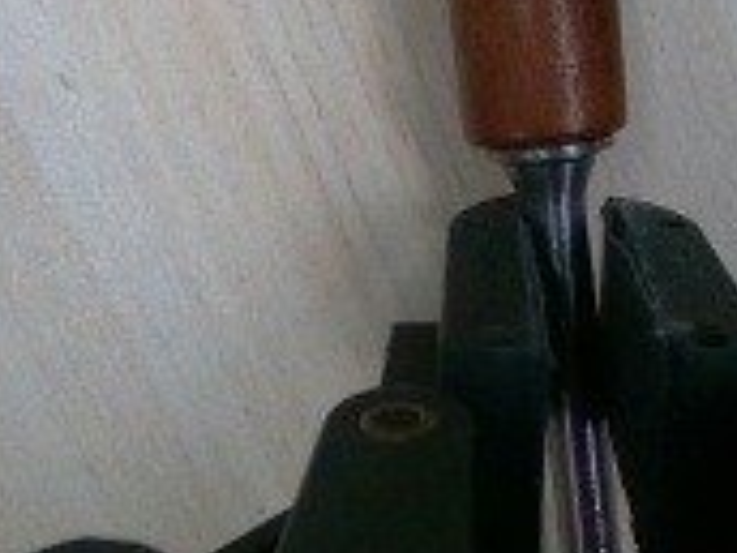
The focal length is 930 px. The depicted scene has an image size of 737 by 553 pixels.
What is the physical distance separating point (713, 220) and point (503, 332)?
5.4 cm

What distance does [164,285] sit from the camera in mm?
113

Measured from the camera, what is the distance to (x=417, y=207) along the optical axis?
4.43 inches

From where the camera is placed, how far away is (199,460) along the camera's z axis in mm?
119

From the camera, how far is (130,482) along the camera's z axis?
119 millimetres

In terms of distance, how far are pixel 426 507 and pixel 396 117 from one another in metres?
0.06

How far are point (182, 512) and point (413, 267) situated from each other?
4.2 centimetres

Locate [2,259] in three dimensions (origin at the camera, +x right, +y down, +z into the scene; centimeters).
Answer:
(-4.1, -0.2, 11.2)

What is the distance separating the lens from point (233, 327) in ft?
0.38

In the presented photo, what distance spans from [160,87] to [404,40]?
0.03 meters

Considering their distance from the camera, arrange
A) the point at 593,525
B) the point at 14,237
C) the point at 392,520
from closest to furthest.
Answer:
the point at 392,520 → the point at 593,525 → the point at 14,237

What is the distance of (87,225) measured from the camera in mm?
111

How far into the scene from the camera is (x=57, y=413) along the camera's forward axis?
117mm

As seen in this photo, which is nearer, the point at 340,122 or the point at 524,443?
the point at 524,443

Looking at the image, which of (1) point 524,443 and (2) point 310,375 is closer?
(1) point 524,443

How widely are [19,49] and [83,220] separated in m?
0.02

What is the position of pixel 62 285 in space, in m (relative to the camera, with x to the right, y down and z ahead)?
(-0.035, 0.001, 0.113)

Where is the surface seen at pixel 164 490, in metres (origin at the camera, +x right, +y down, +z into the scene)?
(-0.024, 0.026, 0.120)

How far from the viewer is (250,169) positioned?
0.11 metres

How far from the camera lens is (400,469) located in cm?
6.6

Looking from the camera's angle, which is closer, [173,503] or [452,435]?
[452,435]

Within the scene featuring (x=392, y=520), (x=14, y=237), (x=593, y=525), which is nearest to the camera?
(x=392, y=520)

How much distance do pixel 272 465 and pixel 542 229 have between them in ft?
0.17
